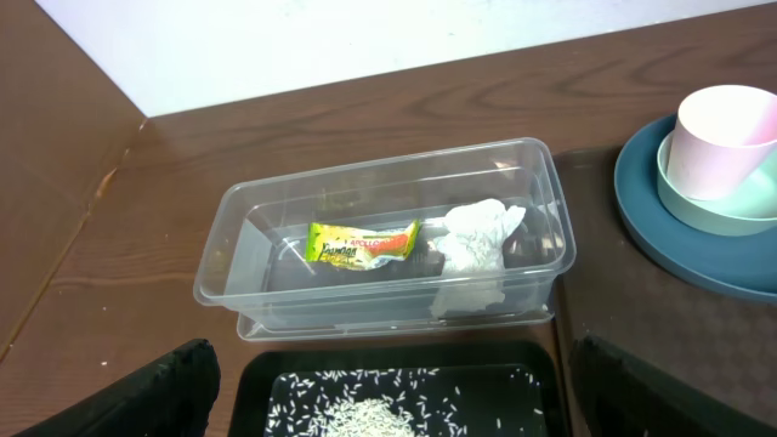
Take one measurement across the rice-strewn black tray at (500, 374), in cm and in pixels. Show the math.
Real size ≈ 28.2 cm
Edges: (238, 390), (556, 388)
Size in the image = √((556 - 238)² + (390 - 388)²) = 318 px
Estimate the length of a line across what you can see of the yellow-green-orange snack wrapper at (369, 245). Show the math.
Real size ≈ 12.0 cm
Edges: (306, 247), (413, 245)
Size in the image = √((413 - 306)² + (247 - 245)²) = 107 px
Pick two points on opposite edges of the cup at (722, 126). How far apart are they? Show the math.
Real size ≈ 9.8 cm
Edges: (722, 85), (722, 197)
Size in the image = 197 - 85 = 112 px
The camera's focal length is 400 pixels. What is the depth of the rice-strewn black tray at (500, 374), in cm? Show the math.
Depth = focal length · real size / size in the image = 400 · 28.2 / 318 = 35.5 cm
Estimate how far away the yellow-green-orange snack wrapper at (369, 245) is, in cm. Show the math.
Depth = focal length · real size / size in the image = 400 · 12.0 / 107 = 44.9 cm
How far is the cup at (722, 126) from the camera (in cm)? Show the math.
Depth = focal length · real size / size in the image = 400 · 9.8 / 112 = 35.0 cm
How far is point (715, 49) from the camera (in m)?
0.49
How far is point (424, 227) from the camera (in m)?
0.42
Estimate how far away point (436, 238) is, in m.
0.40
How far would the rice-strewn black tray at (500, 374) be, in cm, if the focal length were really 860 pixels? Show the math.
Depth = focal length · real size / size in the image = 860 · 28.2 / 318 = 76.3 cm
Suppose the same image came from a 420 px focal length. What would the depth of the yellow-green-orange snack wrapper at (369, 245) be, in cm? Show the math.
Depth = focal length · real size / size in the image = 420 · 12.0 / 107 = 47.1 cm
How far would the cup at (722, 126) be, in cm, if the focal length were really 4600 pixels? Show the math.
Depth = focal length · real size / size in the image = 4600 · 9.8 / 112 = 402.5 cm
